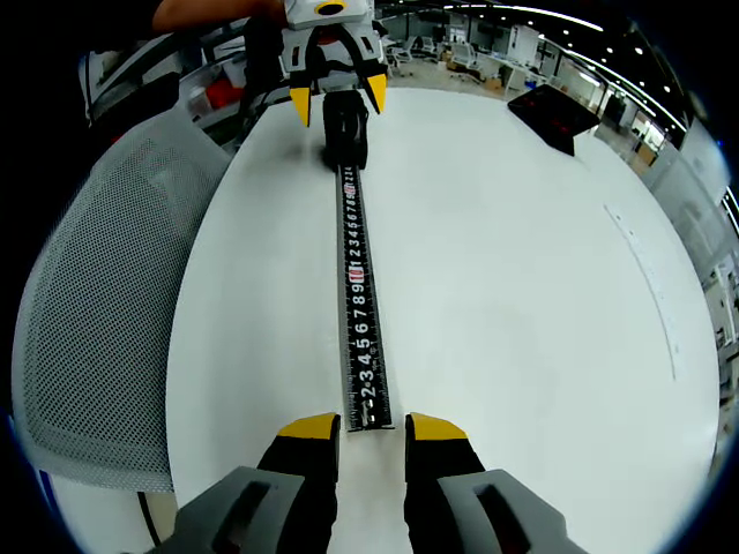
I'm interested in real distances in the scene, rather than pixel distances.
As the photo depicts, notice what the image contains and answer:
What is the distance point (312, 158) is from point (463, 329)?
0.258 metres

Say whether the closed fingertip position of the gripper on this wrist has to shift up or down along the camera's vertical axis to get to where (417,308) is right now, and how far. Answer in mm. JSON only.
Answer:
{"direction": "up", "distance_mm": 51}

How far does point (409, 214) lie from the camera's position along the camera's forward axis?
0.210 m

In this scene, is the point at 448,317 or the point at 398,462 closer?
the point at 398,462

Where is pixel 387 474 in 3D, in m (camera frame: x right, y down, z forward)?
(0.009, 0.109, 0.118)

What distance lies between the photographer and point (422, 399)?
141 millimetres

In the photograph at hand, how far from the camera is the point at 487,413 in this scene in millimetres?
134

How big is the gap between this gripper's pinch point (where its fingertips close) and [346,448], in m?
0.038

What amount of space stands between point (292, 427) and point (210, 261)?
18.6 centimetres

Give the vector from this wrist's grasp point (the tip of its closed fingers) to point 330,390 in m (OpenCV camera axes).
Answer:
(-0.030, -0.001, 0.019)

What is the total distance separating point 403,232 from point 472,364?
11.8 cm

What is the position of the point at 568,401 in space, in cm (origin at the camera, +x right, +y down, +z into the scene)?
(15.1, 8.3, 13.0)

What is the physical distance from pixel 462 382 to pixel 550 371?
75 mm

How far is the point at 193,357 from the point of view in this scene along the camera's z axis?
153 millimetres

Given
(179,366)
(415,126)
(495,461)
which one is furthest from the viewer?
(415,126)

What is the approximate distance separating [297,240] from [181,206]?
189mm

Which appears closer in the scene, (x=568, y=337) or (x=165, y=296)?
(x=568, y=337)

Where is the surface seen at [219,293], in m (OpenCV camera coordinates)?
(-0.129, 0.000, 0.179)

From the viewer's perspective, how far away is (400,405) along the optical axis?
0.457 feet

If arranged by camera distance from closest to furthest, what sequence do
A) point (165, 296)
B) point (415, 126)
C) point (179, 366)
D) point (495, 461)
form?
point (495, 461), point (179, 366), point (165, 296), point (415, 126)

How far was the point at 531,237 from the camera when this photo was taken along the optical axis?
0.198m

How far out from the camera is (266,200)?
23.1 cm

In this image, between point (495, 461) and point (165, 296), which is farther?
point (165, 296)

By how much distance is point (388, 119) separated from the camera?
310 millimetres

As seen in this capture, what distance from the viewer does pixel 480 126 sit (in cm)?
30.7

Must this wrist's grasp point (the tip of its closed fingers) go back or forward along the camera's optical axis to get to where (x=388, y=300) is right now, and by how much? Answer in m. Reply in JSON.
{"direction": "forward", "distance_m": 0.046}

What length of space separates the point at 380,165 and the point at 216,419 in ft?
0.943
